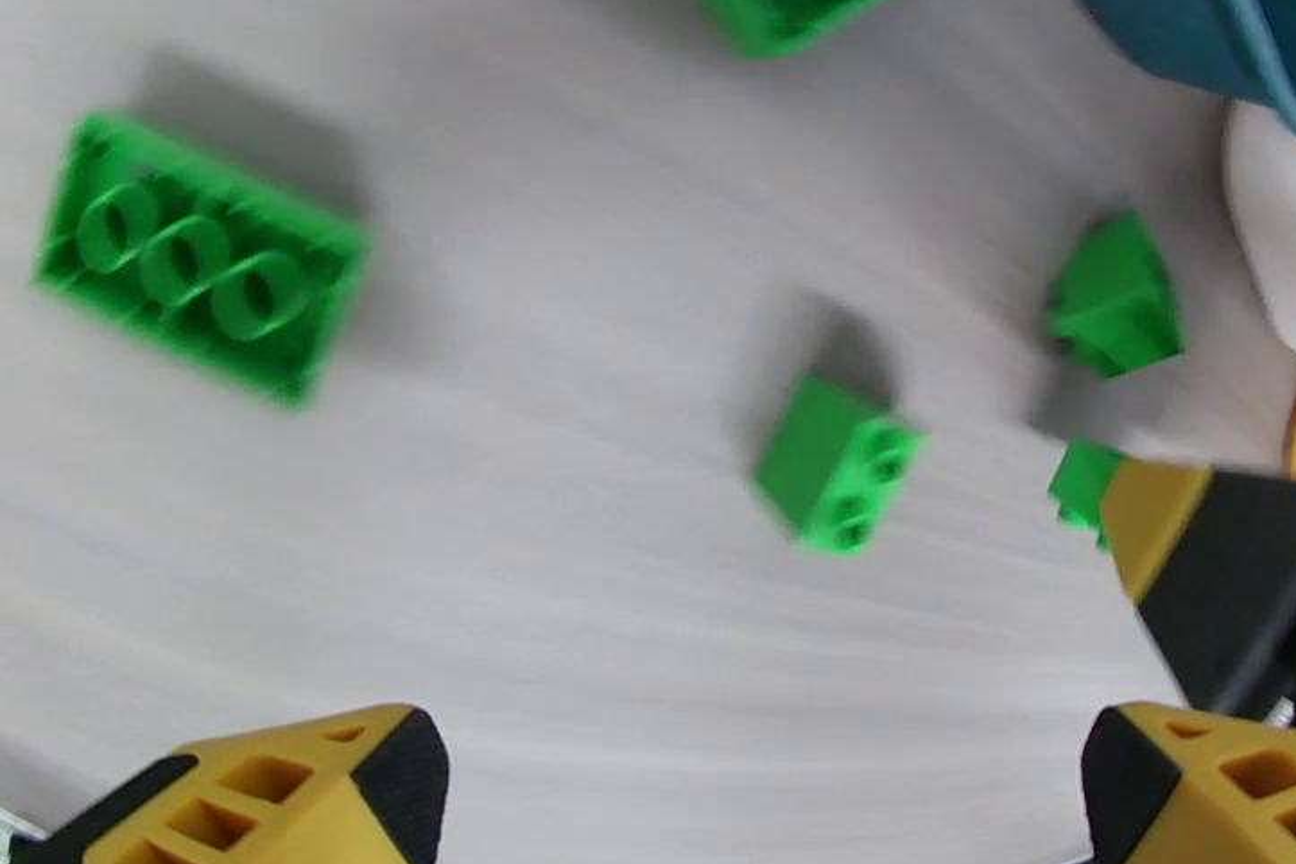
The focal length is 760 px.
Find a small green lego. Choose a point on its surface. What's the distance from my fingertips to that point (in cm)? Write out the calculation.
Where the fingertips would meet: at (756, 780), depth ≈ 9.0 cm
Small green lego: at (834, 466), depth ≈ 16.0 cm
Ahead = object depth − fingertip depth = 16.0 − 9.0 = 7.0 cm
Right of the fingertips ≈ 1.8 cm
Down from the fingertips ≈ -3.7 cm
Straight-line distance = √(ahead² + right² + down²) = √(7.0² + 1.8² + (-3.7)²) = 8.1 cm
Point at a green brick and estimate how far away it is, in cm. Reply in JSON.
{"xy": [201, 259], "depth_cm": 9.8}
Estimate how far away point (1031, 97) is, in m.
0.173
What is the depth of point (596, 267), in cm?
14.7
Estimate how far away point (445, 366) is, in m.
0.142
